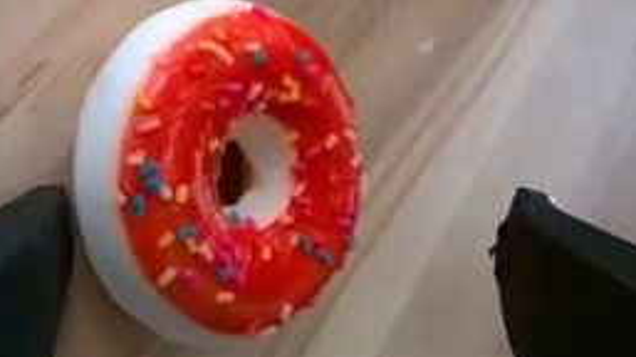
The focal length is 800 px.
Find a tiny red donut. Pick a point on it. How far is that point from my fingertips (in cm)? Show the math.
Where the fingertips would meet: at (296, 235), depth ≈ 11.0 cm
Tiny red donut: at (219, 83), depth ≈ 10.8 cm
Forward = object depth - fingertip depth = 10.8 - 11.0 = -0.2 cm
Right of the fingertips ≈ -1.0 cm
Down from the fingertips ≈ -2.1 cm
Total distance = sqrt(forward^2 + right^2 + down^2) = sqrt((-0.2)^2 + (-1.0)^2 + (-2.1)^2) = 2.3 cm
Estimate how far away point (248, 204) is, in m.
0.115
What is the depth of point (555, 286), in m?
0.088
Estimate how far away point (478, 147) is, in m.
0.181
